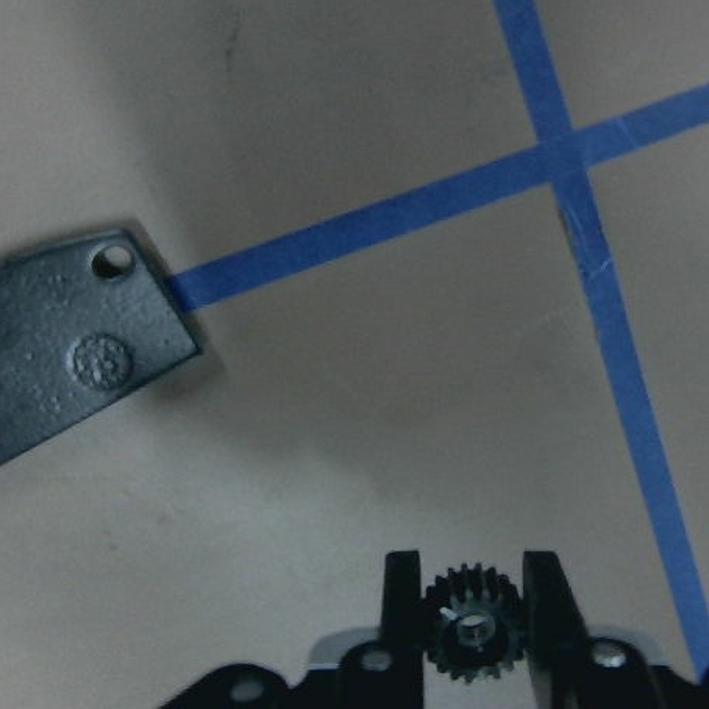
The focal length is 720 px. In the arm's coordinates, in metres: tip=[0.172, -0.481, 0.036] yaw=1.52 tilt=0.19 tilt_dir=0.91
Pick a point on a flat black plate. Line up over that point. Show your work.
Flat black plate: at (36, 359)
Going straight down, the gripper lands at: (470, 596)
Offset right in the picture ≈ -0.095 m
Offset up in the picture ≈ 0.051 m
Picture right, in the arm's axes = (cos(yaw), sin(yaw)) = (cos(1.52), sin(1.52)) = (0.051, 0.999)
Picture up, in the arm's axes = (-sin(yaw), cos(yaw)) = (-0.999, 0.051)
Move = offset right · picture right + offset up · picture up = -0.095 · (0.051, 0.999) + 0.051 · (-0.999, 0.051) = (-0.056, -0.092) m
Goal = tip + move = (0.172, -0.481) + (-0.056, -0.092) = (0.116, -0.573) m
Distance to move = √((-0.056)² + (-0.092)²) = 0.108 m
Lined up already (within 0.02 m)? 0.108 ≥ 0.02, so no
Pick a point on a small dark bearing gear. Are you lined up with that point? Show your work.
Small dark bearing gear: at (473, 647)
Going straight down, the gripper lands at: (470, 596)
Offset right in the picture ≈ -0.001 m
Offset up in the picture ≈ -0.008 m
Picture right, in the arm's axes = (cos(yaw), sin(yaw)) = (cos(1.52), sin(1.52)) = (0.051, 0.999)
Picture up, in the arm's axes = (-sin(yaw), cos(yaw)) = (-0.999, 0.051)
Move = offset right · picture right + offset up · picture up = -0.001 · (0.051, 0.999) + (-0.008) · (-0.999, 0.051) = (0.008, -0.001) m
Goal = tip + move = (0.172, -0.481) + (0.008, -0.001) = (0.180, -0.482) m
Distance to move = √(0.008² + (-0.001)²) = 0.008 m
Lined up (within 0.02 m)? 0.008 < 0.02, so yes
